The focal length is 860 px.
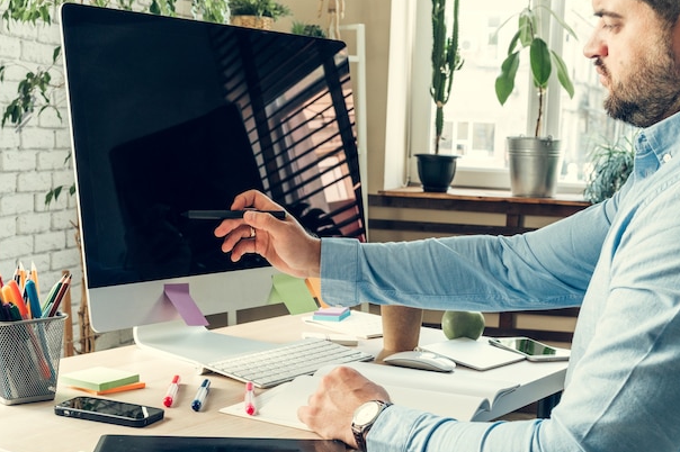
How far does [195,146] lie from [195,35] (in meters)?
0.18

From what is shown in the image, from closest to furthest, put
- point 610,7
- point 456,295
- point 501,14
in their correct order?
point 610,7, point 456,295, point 501,14

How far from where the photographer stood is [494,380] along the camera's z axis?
1.27m

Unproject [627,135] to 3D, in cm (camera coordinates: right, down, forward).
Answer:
(98, -31, 293)

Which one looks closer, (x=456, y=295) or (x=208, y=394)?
(x=208, y=394)

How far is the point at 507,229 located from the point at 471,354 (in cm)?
150

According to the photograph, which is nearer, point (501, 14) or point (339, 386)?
point (339, 386)

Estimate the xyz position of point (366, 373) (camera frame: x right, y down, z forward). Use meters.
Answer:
(0.04, 0.22, 1.26)

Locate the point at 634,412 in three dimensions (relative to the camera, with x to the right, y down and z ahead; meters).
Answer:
(0.26, 0.17, 0.76)

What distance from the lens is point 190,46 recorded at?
1334 millimetres

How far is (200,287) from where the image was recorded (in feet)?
4.45

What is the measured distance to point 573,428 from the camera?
79 cm

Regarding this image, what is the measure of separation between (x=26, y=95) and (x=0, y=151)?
0.73 ft

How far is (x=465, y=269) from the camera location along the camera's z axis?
4.66ft

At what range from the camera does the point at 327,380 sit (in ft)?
3.48

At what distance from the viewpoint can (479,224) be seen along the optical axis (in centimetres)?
290

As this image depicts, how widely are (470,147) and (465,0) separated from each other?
0.53 meters

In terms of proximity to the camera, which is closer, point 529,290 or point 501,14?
point 529,290

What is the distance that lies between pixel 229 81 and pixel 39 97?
4.30 ft

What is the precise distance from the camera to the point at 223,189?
136 cm

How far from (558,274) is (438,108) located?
1.59 m

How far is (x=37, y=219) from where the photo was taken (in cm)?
247

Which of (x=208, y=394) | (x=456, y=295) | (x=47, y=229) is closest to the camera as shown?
(x=208, y=394)
